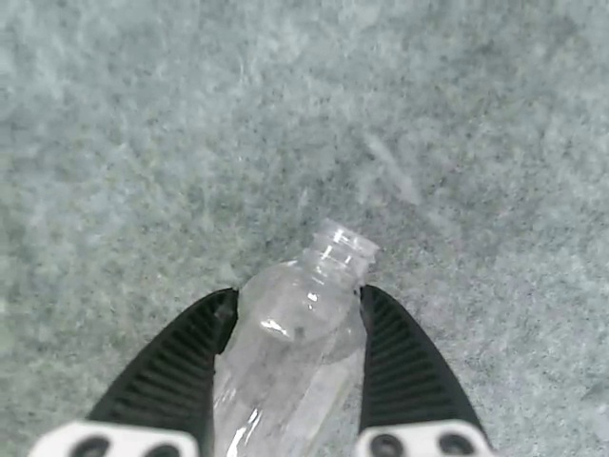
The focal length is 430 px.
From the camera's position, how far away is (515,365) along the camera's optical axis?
0.164m

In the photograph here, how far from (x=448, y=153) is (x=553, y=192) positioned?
0.137 ft

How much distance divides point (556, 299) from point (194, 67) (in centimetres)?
14.7

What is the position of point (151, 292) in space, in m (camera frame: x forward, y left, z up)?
(0.132, 0.050, -0.019)

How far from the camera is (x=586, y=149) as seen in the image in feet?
0.471

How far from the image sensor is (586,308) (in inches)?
6.41

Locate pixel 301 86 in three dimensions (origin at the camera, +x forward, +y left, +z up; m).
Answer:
(0.122, 0.003, 0.041)

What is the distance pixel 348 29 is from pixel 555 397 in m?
0.160

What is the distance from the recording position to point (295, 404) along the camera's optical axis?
145mm

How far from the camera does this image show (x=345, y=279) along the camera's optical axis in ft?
0.448

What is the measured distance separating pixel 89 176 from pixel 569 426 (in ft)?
0.668

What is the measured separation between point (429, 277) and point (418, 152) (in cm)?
4.3

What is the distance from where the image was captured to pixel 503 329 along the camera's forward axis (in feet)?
0.520

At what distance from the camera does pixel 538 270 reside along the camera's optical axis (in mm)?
154

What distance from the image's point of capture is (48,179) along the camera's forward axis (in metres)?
0.118

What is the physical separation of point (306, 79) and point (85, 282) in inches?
3.46

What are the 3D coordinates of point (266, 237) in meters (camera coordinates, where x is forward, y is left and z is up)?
(0.132, 0.014, -0.003)

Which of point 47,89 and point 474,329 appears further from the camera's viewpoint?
point 474,329

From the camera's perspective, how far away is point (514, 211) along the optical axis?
14.5 cm
